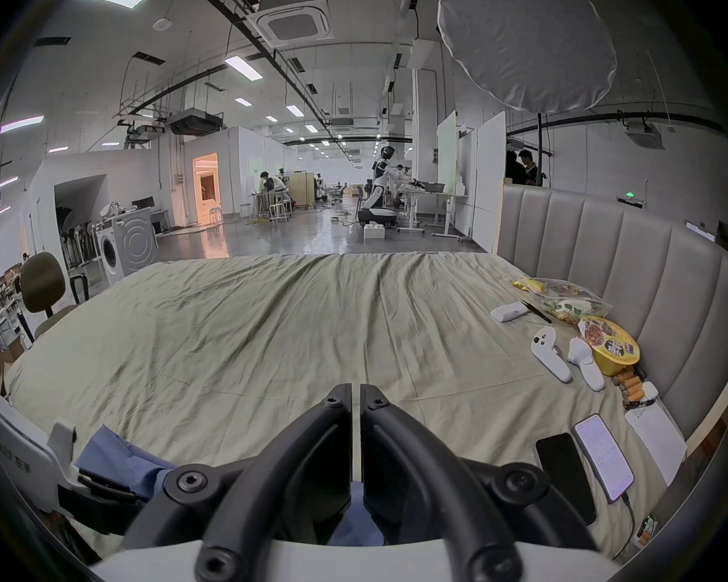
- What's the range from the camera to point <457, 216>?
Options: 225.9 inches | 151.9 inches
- 151.9 inches
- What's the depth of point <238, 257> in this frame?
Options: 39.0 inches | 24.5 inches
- 39.0 inches
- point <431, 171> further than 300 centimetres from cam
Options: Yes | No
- Yes
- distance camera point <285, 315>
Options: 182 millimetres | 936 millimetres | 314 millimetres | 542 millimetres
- 542 millimetres
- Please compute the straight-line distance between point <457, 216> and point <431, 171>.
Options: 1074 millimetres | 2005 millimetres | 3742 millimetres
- 2005 millimetres
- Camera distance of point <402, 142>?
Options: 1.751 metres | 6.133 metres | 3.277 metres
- 6.133 metres
